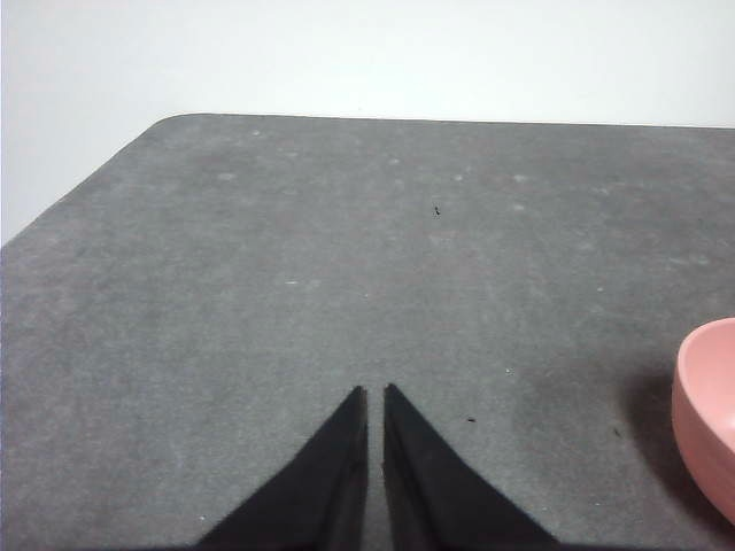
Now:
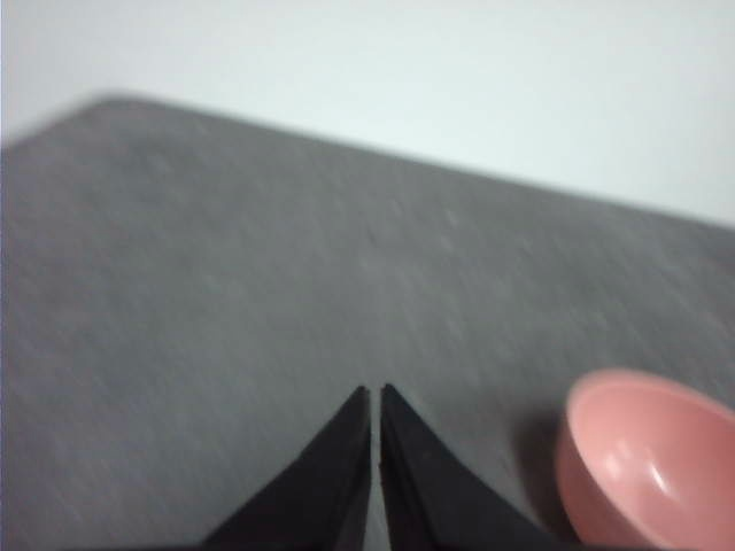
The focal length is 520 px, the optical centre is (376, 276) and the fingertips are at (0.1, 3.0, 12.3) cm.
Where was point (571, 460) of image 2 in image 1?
[686, 415]
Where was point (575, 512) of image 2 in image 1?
[696, 468]
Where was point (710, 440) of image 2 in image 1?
out of view
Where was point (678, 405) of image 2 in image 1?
out of view
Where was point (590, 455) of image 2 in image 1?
[709, 408]
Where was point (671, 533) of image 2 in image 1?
out of view
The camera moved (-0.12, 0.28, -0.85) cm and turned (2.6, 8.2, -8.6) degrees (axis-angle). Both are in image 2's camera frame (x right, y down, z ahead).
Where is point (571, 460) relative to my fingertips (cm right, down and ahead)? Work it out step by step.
In image 1: (686, 415)
Lens distortion: small
Corrected for the turn = (686, 415) rotated by (-2.6, -8.2, 8.6) degrees = (572, 468)
Disparity in y = 468 − 460 = 8 px, too small to triangulate
Depth ≈ 23.3 cm
Right of the camera = (x − centre x) × depth ÷ focal length = (571 − 376) × 23.3 ÷ 520 = 8.7 cm
Down from the camera = (y − centre y) × depth ÷ focal length = (460 − 276) × 23.3 ÷ 520 = 8.2 cm
Offset = (right, down, depth) − fingertips = (8.7, 8.2, 23.3) − (0.1, 3.0, 12.3) = (8.6, 5.2, 11.0) cm
Would closing now pinch that exact spot? no
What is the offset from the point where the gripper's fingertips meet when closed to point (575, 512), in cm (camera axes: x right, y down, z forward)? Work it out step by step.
In image 1: (696, 468)
Lens distortion: small, but there's too little parallax to triangulate reliably
Depth ≈ 23.4 cm
Right of the camera = (x − centre x) × depth ÷ focal length = (575 − 376) × 23.4 ÷ 520 = 9.0 cm
Down from the camera = (y − centre y) × depth ÷ focal length = (512 − 276) × 23.4 ÷ 520 = 10.6 cm
Offset = (right, down, depth) − fingertips = (9.0, 10.6, 23.4) − (0.1, 3.0, 12.3) = (8.9, 7.6, 11.1) cm
Would closing now pinch that exact spot? no
